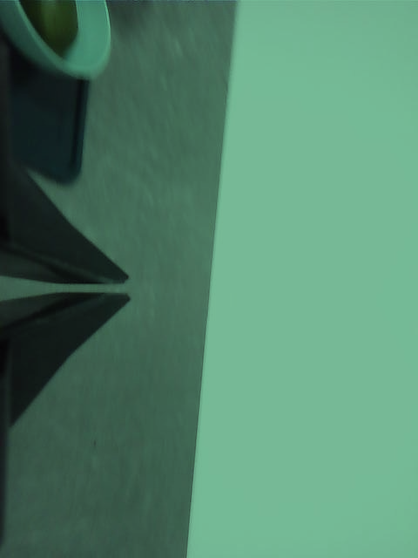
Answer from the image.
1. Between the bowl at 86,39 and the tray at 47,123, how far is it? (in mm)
92 mm
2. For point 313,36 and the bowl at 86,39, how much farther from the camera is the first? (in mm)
352 mm
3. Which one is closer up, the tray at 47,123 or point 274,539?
the tray at 47,123
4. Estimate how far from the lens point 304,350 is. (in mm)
670 mm
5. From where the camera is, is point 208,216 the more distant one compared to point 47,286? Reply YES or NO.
YES
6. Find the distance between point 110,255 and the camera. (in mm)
493 mm
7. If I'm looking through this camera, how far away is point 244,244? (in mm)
742 mm
